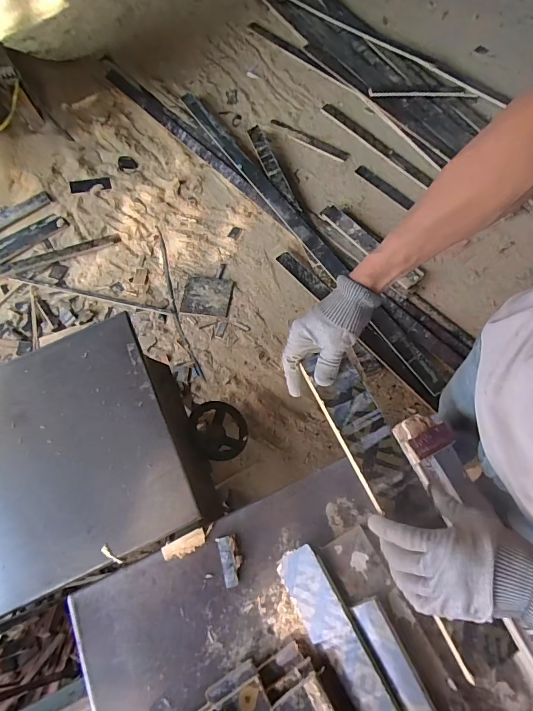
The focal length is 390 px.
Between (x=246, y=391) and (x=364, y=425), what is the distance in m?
0.947

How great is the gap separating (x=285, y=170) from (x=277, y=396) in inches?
43.51

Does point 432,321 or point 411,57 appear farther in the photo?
point 411,57

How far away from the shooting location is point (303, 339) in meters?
0.485

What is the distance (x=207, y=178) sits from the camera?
181.2cm

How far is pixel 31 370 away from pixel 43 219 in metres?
1.306

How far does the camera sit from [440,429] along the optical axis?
21.15 inches

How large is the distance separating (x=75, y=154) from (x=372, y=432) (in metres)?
1.904

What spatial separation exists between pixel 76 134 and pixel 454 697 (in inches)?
86.46

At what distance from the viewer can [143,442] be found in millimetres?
629

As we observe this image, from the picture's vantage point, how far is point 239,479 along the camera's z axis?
3.759ft

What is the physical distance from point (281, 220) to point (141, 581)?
146.4 cm

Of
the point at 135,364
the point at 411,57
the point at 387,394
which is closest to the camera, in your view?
the point at 135,364

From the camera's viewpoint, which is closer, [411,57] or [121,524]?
[121,524]

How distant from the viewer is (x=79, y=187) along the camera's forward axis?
176.7 cm

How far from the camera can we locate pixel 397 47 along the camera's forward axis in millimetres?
2136

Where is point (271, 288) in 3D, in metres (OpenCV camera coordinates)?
(0.023, -0.275, 1.598)

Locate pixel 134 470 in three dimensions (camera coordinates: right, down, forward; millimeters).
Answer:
(-205, 179, 616)

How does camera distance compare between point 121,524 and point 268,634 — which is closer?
point 268,634

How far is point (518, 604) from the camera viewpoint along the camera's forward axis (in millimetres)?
364

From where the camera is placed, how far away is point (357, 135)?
6.354 feet

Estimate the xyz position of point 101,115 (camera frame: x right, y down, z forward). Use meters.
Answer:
(-0.770, -1.123, 1.825)

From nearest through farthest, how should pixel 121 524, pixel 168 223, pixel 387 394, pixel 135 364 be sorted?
pixel 121 524
pixel 135 364
pixel 387 394
pixel 168 223
